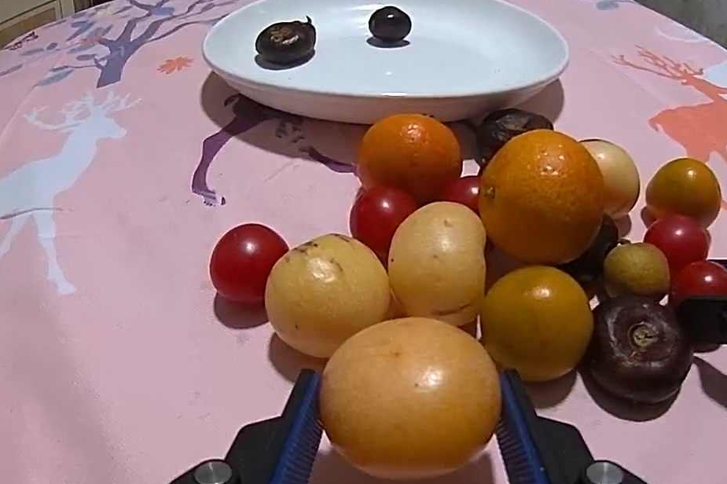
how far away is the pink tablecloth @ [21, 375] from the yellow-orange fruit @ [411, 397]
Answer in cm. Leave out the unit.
16.0
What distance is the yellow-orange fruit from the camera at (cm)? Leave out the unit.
10.1
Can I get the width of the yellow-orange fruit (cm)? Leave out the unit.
4.2
